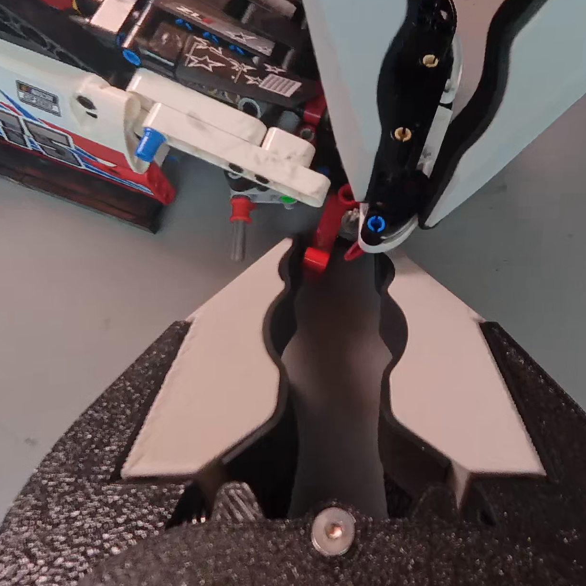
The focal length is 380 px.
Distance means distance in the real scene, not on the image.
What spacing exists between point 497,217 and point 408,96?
2.80 inches

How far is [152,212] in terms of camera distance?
0.15 metres

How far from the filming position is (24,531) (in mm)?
62

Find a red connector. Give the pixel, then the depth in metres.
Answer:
(324,237), 0.134 metres

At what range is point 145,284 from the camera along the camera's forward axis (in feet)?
0.50

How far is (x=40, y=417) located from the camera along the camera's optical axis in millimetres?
145

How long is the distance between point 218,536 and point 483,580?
0.03 metres

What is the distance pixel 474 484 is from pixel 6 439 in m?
0.15

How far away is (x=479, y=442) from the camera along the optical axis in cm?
6.4

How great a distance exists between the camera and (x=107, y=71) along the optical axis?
11.7 cm

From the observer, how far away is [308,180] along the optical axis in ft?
0.38

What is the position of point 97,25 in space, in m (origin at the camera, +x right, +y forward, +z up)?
(-0.052, 0.113, 0.074)

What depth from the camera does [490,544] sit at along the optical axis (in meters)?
0.05

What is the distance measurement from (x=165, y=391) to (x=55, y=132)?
0.325 ft

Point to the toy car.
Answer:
(37, 103)

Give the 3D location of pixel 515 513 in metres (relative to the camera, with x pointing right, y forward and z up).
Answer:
(0.034, 0.054, -0.033)
